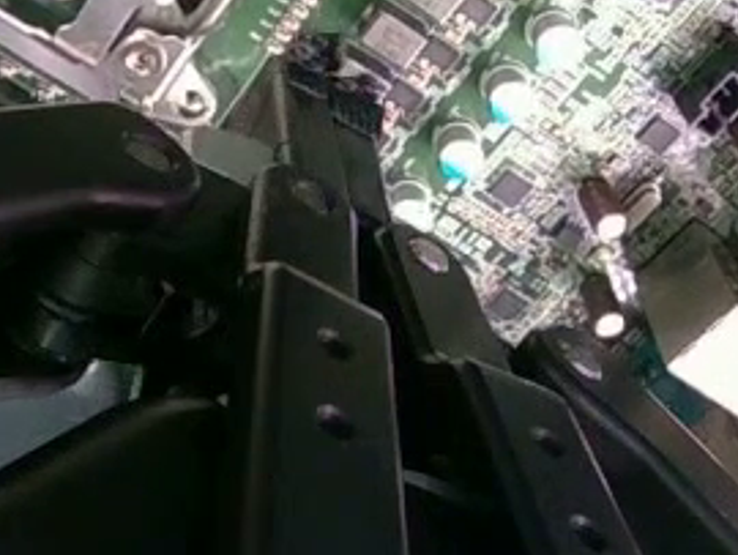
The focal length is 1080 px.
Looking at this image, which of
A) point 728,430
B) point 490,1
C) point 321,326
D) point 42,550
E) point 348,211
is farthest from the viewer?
point 728,430

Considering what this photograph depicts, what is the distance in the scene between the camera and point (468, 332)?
11.8cm

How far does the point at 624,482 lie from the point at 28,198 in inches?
2.48

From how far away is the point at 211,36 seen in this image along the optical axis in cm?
19.0

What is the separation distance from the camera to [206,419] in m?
0.087

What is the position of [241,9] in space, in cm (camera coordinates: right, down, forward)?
(-2.2, -4.8, 18.8)

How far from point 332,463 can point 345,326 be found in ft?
0.066

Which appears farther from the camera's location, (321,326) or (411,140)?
(411,140)

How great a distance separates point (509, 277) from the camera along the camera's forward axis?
21.9 cm

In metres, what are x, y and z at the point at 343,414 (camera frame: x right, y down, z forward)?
(-0.002, 0.011, 0.086)

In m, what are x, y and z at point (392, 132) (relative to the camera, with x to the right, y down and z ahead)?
(0.004, -0.027, 0.202)

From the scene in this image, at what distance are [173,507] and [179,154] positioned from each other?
4.8 centimetres

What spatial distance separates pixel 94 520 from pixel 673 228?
0.161 m

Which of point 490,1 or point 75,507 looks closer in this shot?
point 75,507

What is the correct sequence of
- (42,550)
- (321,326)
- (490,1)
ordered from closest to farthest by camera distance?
(42,550)
(321,326)
(490,1)

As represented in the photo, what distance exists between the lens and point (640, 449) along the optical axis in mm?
113

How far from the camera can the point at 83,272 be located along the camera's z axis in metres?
0.105

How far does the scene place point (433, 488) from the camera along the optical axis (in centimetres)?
9.6

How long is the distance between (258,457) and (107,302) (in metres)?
0.037

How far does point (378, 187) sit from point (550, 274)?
85mm

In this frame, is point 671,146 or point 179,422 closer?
point 179,422

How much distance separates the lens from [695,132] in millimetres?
191

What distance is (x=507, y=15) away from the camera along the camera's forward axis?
0.189 metres
